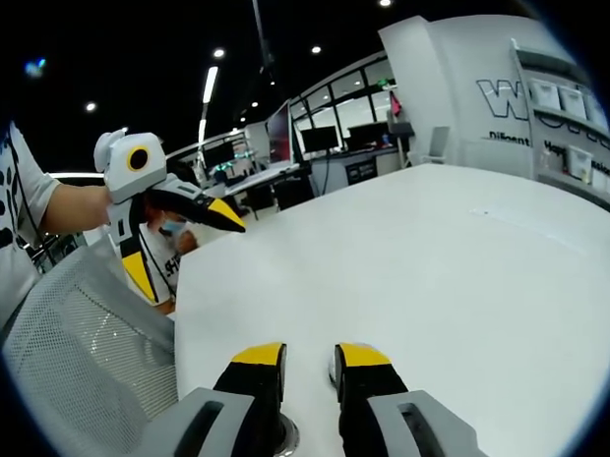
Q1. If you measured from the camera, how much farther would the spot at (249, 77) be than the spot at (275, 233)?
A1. It's 2.28 m deeper.

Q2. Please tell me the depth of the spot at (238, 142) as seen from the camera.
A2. The spot at (238, 142) sits about 4.16 m away.

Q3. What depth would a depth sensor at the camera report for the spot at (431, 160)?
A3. Roughly 1.76 m.

